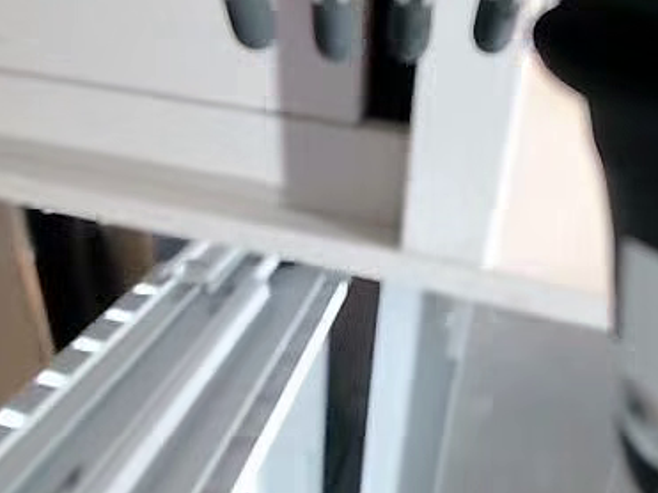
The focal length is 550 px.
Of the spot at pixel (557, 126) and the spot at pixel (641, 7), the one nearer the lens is the spot at pixel (641, 7).
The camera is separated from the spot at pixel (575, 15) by 4.8 cm.
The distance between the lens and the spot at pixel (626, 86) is 4.5 cm.
